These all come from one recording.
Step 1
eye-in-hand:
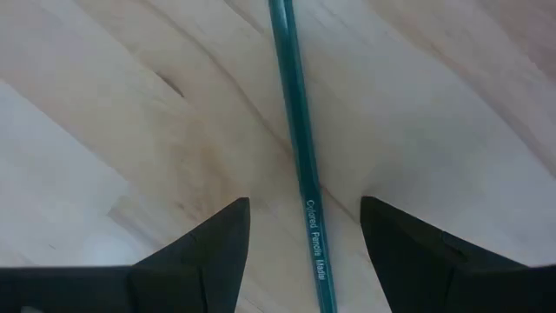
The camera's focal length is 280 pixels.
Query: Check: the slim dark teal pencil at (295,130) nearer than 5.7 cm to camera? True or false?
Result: false
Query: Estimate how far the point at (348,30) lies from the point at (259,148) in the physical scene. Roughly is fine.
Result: 5 cm
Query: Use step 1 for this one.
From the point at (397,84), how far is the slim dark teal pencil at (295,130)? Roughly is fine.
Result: 4 cm
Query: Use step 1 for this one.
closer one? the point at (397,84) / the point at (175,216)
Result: the point at (397,84)
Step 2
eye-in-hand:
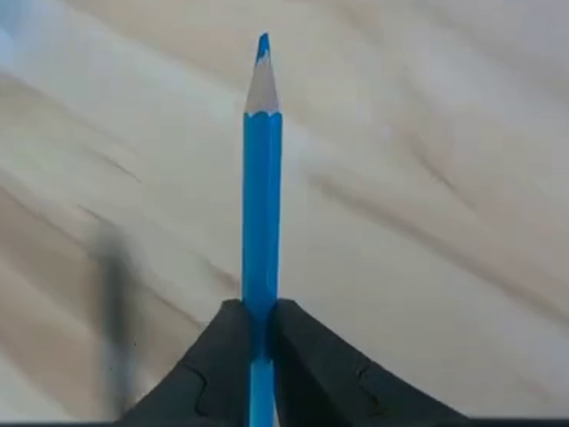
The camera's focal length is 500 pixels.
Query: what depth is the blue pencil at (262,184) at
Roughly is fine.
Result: 10 cm
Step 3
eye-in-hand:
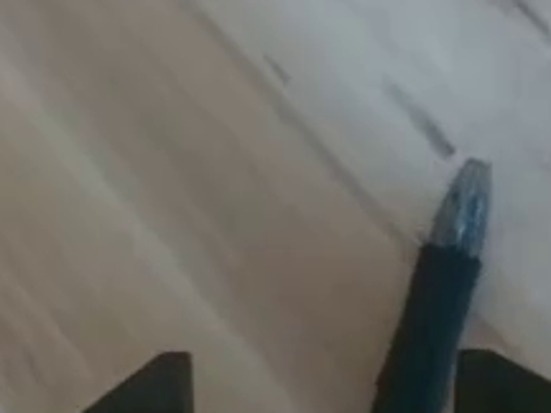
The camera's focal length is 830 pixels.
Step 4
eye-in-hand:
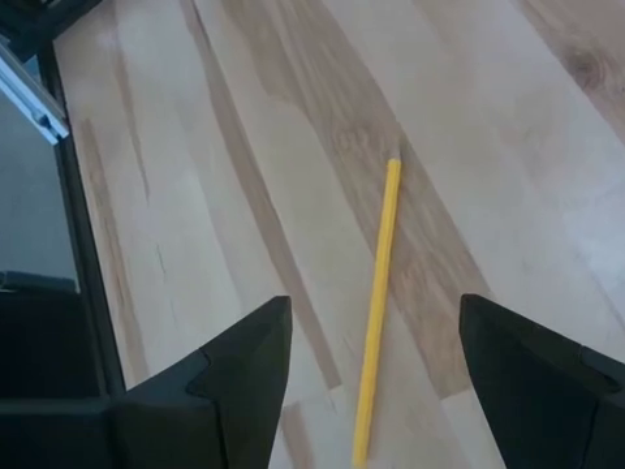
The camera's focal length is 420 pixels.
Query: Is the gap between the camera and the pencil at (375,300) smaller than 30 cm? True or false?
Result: true
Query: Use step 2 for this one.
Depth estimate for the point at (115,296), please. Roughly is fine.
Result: 22 cm
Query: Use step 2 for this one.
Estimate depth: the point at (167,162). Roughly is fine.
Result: 22 cm
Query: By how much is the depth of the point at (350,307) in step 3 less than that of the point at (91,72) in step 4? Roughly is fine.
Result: 21 cm
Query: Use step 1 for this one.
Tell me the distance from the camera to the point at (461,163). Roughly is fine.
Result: 10 cm
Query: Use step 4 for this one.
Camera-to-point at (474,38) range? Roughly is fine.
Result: 23 cm
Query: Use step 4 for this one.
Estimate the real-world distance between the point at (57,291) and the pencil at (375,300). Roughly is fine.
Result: 24 cm
